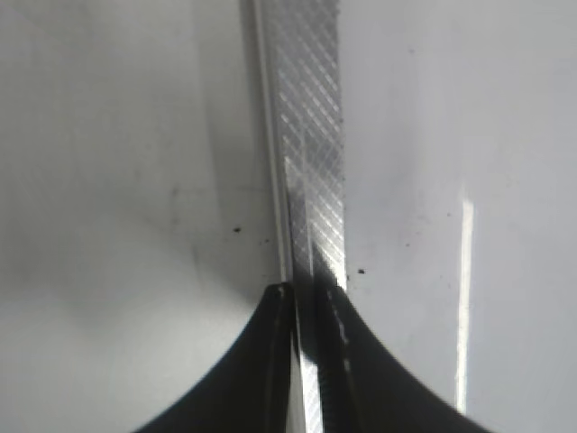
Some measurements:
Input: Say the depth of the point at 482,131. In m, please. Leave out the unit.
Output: 0.125
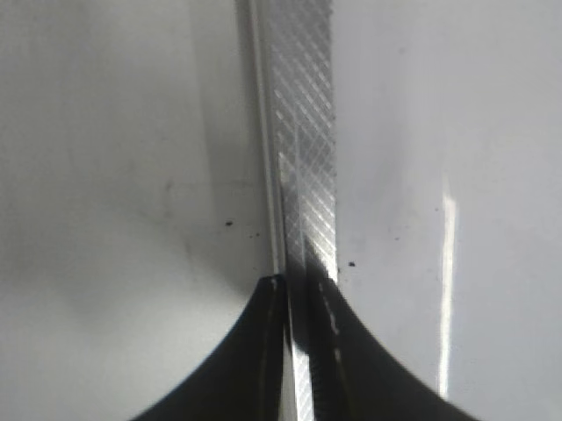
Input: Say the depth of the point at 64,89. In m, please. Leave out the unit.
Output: 0.096
